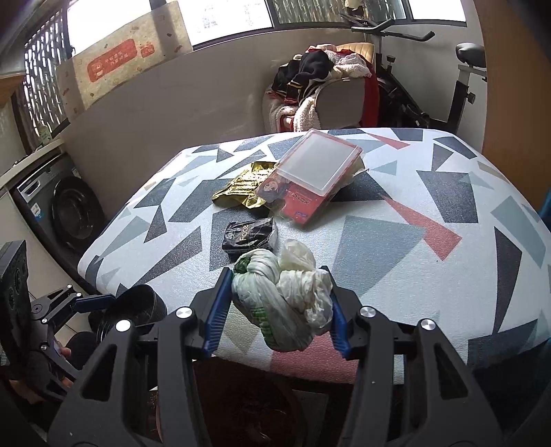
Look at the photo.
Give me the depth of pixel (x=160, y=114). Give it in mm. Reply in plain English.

The estimated depth of pixel (x=160, y=114) from the camera is 1033 millimeters.

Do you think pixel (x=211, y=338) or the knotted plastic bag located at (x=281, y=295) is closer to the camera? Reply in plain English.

Of pixel (x=211, y=338) and the knotted plastic bag located at (x=281, y=295), nearest the camera position is pixel (x=211, y=338).

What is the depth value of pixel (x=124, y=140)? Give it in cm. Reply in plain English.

Pixel (x=124, y=140) has a depth from the camera of 101.8 centimeters.

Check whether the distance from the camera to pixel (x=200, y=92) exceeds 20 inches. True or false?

True

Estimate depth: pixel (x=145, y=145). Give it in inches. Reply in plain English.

Seen from the camera, pixel (x=145, y=145) lies at a depth of 43.3 inches.

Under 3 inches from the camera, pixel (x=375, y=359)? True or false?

True

